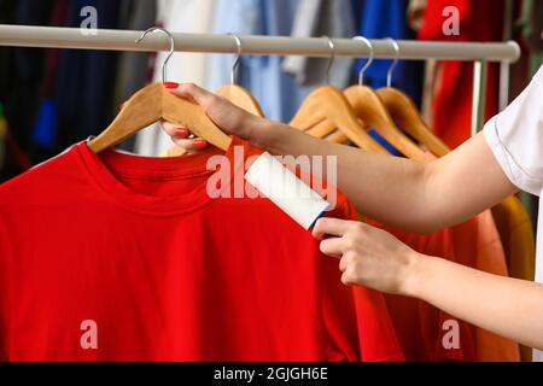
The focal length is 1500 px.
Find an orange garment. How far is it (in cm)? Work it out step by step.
Location: (427, 316)
Endpoints: (435, 157), (444, 360)
Size in the image = sqrt((444 - 435)^2 + (360 - 157)^2) = 203 px
Real size: about 29.2 cm
Depth = focal length * real size / size in the image = 1500 * 29.2 / 203 = 215.8 cm
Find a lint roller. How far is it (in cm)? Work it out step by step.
Location: (286, 189)
Endpoints: (252, 163), (319, 216)
Size in the image = sqrt((319 - 252)^2 + (216 - 163)^2) = 85 px
Real size: about 10.9 cm
Depth = focal length * real size / size in the image = 1500 * 10.9 / 85 = 192.4 cm
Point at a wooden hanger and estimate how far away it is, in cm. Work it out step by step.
Location: (158, 111)
Endpoints: (89, 141), (204, 111)
Size in the image = sqrt((204 - 89)^2 + (141 - 111)^2) = 119 px
Real size: about 15.9 cm
Depth = focal length * real size / size in the image = 1500 * 15.9 / 119 = 200.4 cm
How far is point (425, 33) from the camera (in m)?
3.04
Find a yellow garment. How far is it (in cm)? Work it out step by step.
Location: (517, 245)
Endpoints: (511, 197), (530, 361)
Size in the image = sqrt((530 - 511)^2 + (361 - 197)^2) = 165 px
Real size: about 24.6 cm
Depth = focal length * real size / size in the image = 1500 * 24.6 / 165 = 223.6 cm
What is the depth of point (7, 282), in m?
1.94
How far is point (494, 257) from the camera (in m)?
2.17
